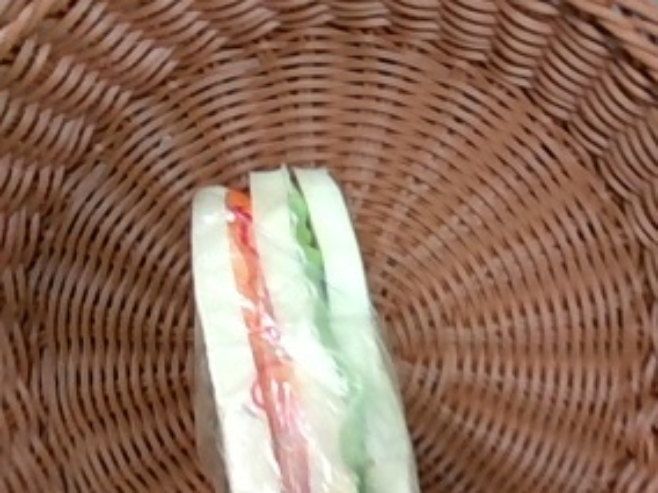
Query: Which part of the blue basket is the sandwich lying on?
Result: The basket is brown rather than blue, and the sandwich is lying on its bottom.
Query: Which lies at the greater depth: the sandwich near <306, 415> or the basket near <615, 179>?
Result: The basket.
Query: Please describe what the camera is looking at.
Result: The camera is looking down into a brown woven basket. Inside lies a sandwich in clear plastic wrap, with pale bread and red-orange and green fillings. The sandwich runs out of view at the bottom of the photo.
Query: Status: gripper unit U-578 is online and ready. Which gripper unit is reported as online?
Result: The gripper unit reported as online is U-578.
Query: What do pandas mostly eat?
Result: Giant pandas mostly eat bamboo.
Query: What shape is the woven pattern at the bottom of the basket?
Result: Round, with lines fanning outward
